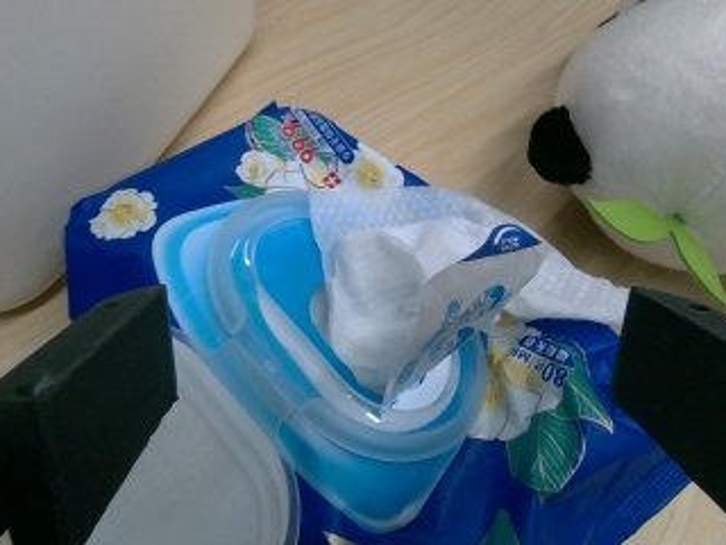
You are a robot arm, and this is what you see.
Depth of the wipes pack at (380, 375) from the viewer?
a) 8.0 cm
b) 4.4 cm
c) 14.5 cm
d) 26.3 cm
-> c
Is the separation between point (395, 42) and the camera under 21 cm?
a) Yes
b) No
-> b
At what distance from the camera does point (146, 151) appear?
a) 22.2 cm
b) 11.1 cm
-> a
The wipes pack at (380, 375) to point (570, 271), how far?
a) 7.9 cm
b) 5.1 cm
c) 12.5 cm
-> a
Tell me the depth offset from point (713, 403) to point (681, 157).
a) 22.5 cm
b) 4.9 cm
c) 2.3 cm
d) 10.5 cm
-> d
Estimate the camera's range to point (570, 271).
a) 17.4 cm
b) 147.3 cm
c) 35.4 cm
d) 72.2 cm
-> a
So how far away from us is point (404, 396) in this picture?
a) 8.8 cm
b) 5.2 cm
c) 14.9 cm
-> c
